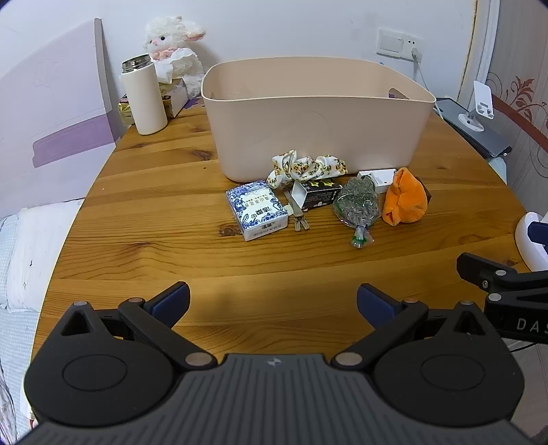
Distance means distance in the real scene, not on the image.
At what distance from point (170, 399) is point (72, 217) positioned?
866 millimetres

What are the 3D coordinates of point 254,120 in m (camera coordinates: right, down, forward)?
(-0.020, -0.101, 0.240)

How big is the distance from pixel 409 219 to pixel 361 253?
0.240 ft

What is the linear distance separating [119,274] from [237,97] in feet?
1.084

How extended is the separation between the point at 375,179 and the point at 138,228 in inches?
11.73

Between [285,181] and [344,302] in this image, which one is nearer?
[344,302]

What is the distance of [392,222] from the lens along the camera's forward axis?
266 millimetres

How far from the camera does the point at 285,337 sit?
0.194m

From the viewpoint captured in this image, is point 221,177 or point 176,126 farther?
point 176,126

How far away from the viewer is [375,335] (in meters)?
0.070

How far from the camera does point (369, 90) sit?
398 mm

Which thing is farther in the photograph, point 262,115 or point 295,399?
point 262,115

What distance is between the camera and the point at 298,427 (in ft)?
0.123

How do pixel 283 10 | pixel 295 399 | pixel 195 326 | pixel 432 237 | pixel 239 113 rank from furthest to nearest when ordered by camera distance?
pixel 283 10 → pixel 432 237 → pixel 239 113 → pixel 195 326 → pixel 295 399

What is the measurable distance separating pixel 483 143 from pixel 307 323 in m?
0.706

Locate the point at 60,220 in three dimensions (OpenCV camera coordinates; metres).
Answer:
(-0.712, -0.005, 0.629)

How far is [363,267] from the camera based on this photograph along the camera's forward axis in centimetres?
23.5

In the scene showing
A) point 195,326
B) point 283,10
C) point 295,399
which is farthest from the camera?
point 283,10

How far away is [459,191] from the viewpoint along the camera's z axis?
309mm

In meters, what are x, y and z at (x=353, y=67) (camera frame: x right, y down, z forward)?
(0.140, -0.274, 0.376)

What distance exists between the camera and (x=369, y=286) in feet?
0.424

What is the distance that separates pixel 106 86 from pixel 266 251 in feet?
2.182

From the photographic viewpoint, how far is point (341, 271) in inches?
9.18
